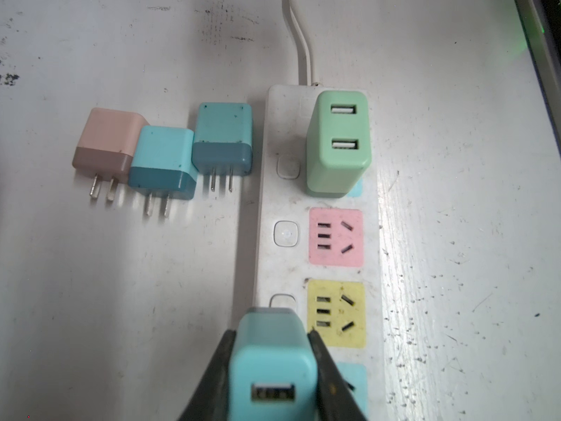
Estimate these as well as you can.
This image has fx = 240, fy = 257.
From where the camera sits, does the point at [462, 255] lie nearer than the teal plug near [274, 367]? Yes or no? No.
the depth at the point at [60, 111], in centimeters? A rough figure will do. Roughly 19 cm.
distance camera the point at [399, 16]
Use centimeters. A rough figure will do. It's roughly 22 cm from the lens.
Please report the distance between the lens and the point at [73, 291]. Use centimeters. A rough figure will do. Looks like 17 cm.
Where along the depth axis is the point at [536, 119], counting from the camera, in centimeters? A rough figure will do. Around 21 cm.
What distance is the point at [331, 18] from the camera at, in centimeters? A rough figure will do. Looks like 22 cm.
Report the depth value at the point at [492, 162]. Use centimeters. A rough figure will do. Roughly 20 cm from the viewpoint.
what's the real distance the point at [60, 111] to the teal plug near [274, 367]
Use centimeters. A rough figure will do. Around 26 cm.
